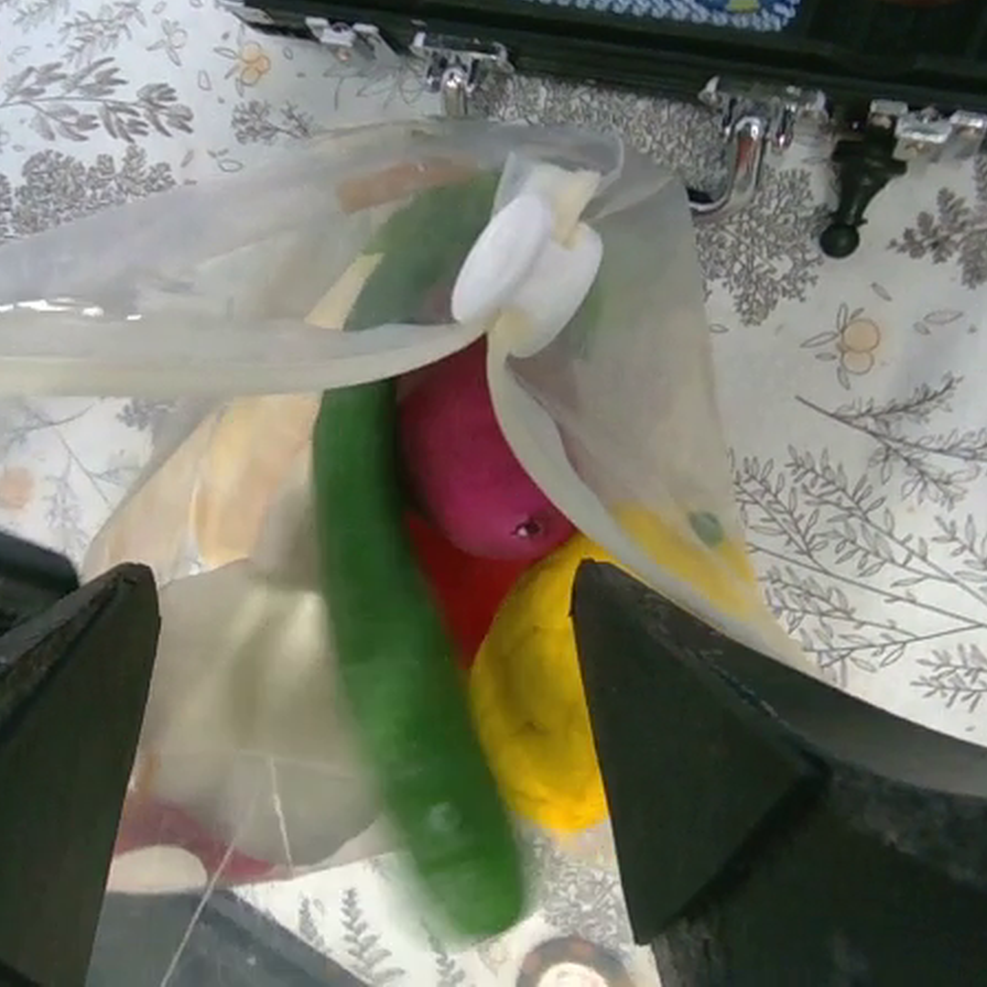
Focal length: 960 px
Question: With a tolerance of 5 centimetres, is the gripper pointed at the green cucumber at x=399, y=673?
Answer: yes

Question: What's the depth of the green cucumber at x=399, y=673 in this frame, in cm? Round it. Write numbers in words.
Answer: eighteen centimetres

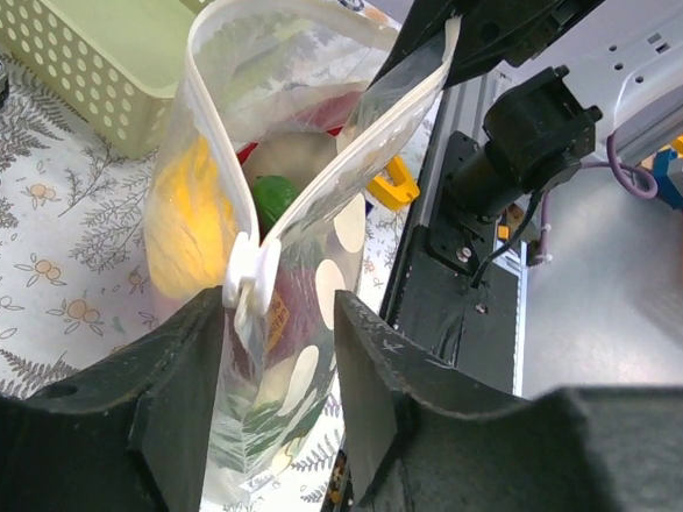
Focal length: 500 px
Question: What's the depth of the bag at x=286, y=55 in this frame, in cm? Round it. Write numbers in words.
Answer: twenty-three centimetres

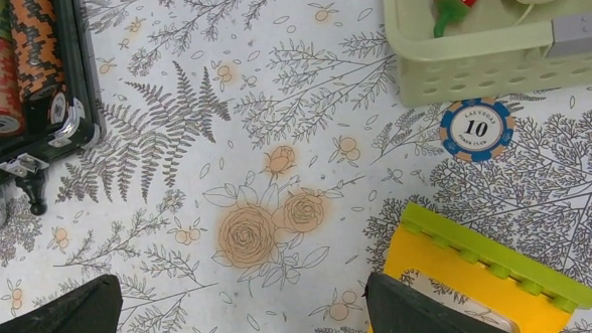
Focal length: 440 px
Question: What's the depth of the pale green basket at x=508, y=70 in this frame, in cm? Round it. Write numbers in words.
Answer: twenty-two centimetres

